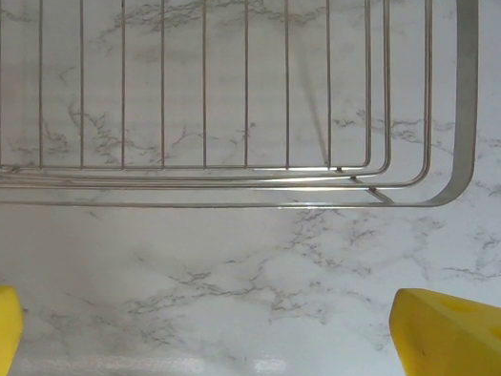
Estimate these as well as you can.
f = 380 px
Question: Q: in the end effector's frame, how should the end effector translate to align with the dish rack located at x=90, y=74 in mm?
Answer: 93mm to the left, then 10mm up.

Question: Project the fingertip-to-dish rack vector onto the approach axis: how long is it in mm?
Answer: 229mm.

